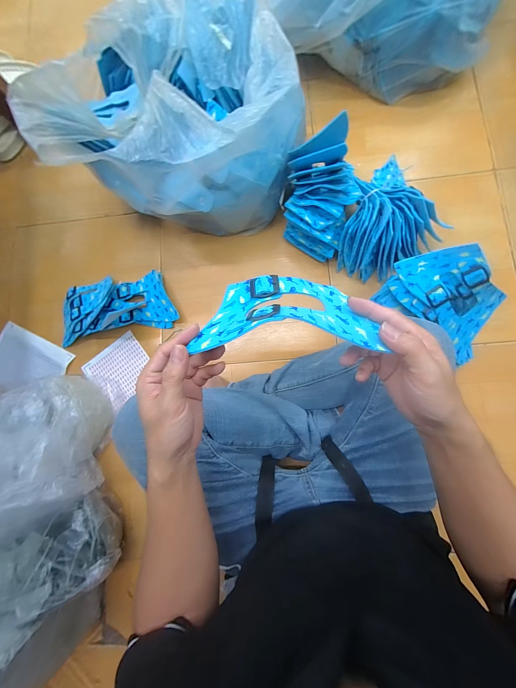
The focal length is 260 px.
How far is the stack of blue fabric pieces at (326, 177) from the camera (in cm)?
52.9
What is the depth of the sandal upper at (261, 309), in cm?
27.8
